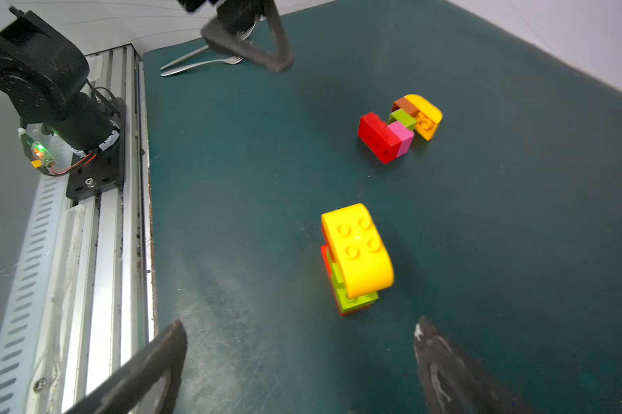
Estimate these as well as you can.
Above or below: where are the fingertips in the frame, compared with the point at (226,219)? The fingertips appear below the point at (226,219) in the frame.
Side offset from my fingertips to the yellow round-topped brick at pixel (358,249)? Estimate: 0.047 m right.
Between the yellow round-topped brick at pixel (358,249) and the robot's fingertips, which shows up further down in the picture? In the picture, the robot's fingertips appear further down.
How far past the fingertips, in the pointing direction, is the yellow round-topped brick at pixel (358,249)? 0.079 m from the fingertips.
